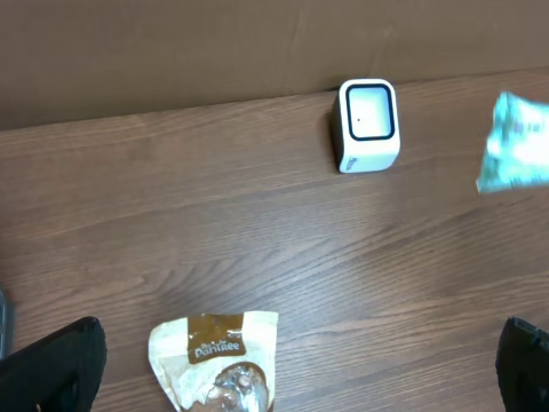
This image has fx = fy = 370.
### teleop check: sideways distance from claw to the teal packet at (534,156)? In m, please.
0.215 m to the right

### if the hand moves 0.1 m straight ahead, does it still fall short of the teal packet at (534,156)
Yes or no?
yes

